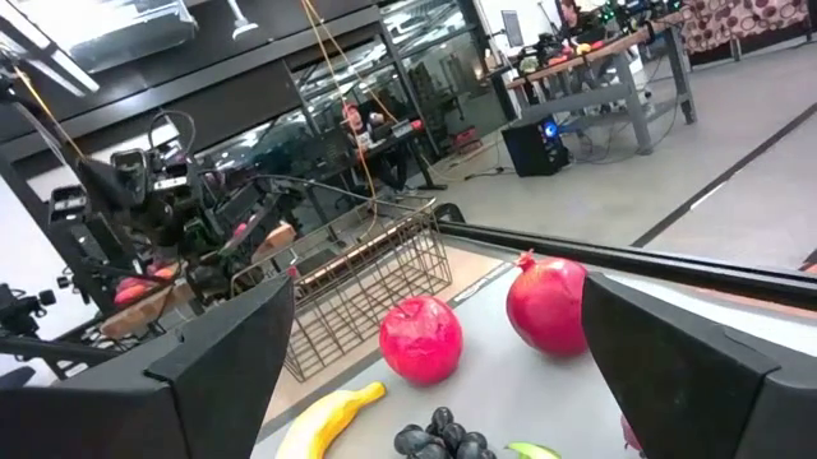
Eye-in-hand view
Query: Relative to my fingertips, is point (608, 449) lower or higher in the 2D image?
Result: Lower
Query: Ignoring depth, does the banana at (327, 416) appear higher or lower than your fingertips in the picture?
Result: Lower
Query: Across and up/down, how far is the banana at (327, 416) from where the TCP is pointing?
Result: Left 8.3 cm, down 24.0 cm
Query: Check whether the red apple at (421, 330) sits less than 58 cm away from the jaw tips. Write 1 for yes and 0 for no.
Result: 1
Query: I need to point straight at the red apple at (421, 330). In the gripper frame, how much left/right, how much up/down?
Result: Right 0.3 cm, down 17.0 cm
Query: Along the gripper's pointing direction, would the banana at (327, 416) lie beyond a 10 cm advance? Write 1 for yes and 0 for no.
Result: 1
